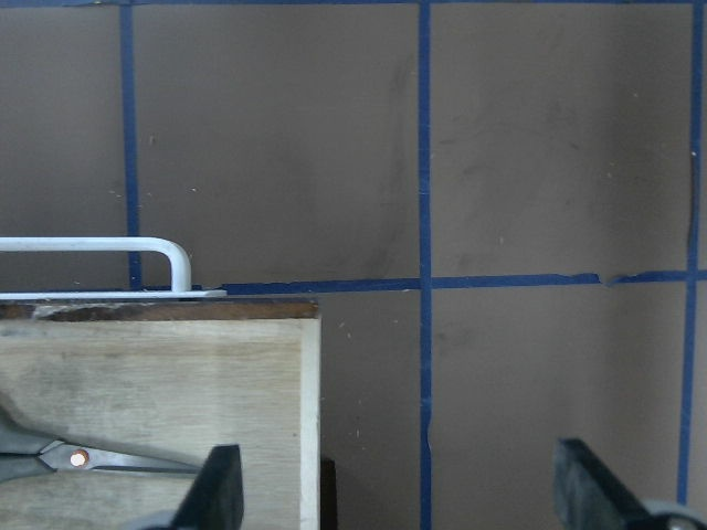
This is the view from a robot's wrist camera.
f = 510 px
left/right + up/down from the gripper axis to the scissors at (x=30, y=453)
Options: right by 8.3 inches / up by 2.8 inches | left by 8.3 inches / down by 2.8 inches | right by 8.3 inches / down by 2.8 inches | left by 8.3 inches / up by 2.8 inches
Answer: left by 8.3 inches / down by 2.8 inches
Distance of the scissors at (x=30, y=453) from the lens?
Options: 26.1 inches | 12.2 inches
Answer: 12.2 inches
